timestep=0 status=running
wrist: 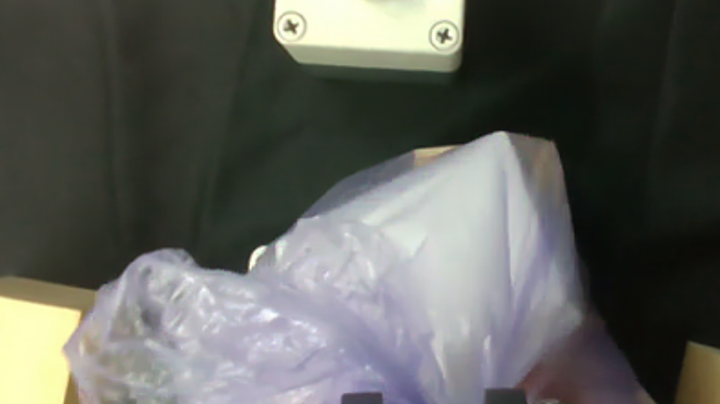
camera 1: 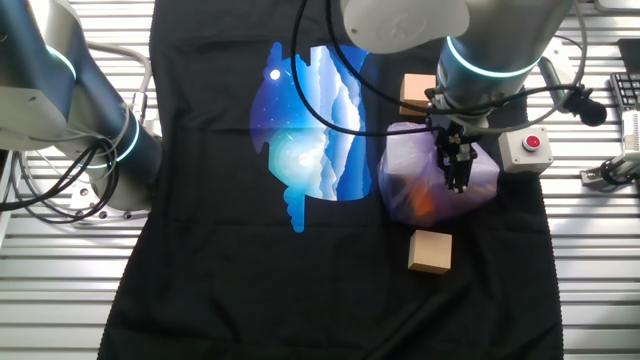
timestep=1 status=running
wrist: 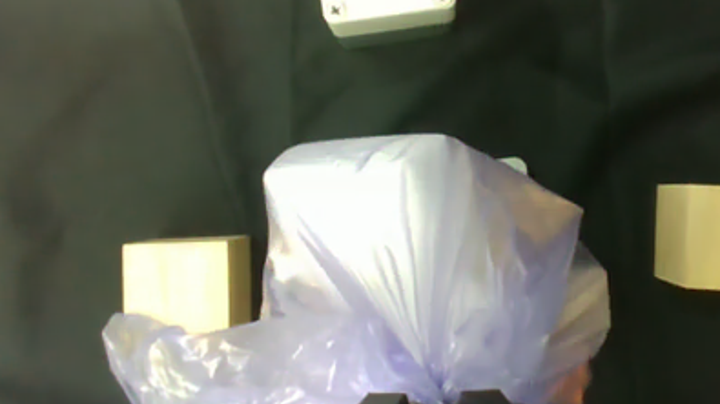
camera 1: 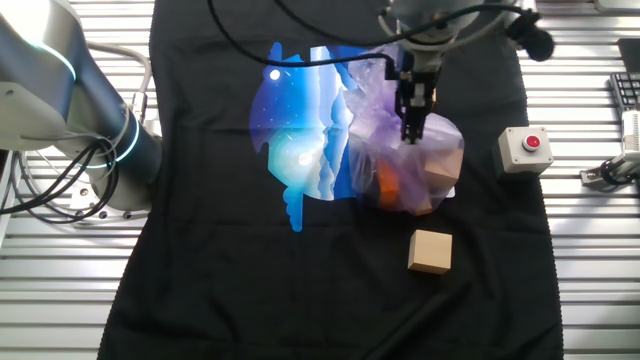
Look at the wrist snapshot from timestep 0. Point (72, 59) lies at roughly 40.5 centimeters from the camera.
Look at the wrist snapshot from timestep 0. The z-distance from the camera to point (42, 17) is 40.6 centimeters.
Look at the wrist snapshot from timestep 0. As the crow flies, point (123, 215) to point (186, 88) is 6.7 centimeters.
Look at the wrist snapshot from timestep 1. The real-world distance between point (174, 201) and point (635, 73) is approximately 30.4 centimeters.
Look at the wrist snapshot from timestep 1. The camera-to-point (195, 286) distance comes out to 48.2 centimeters.
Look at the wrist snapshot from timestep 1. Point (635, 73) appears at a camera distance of 50.8 centimeters.
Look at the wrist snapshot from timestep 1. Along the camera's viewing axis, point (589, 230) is 51.5 centimeters out.
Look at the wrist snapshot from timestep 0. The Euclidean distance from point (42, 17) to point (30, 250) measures 11.0 centimeters.
